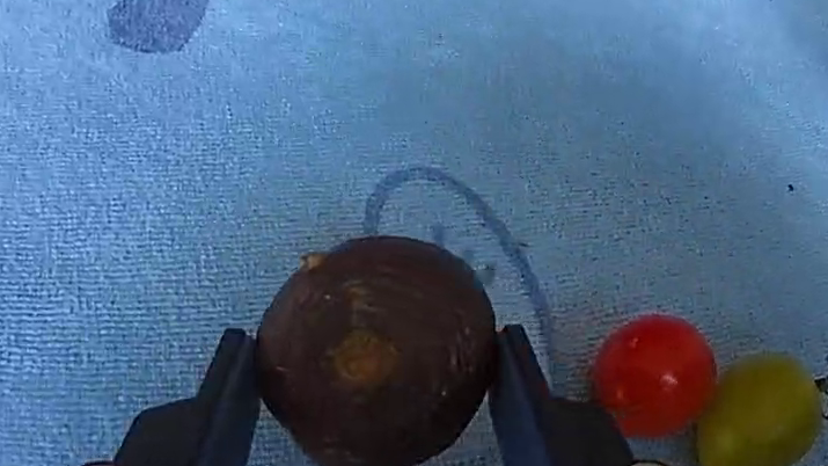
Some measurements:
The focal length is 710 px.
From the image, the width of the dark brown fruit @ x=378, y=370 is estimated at 4.1 cm.
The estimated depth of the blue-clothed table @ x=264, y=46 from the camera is 20.4 cm.
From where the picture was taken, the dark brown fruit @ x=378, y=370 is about 10.7 cm away.
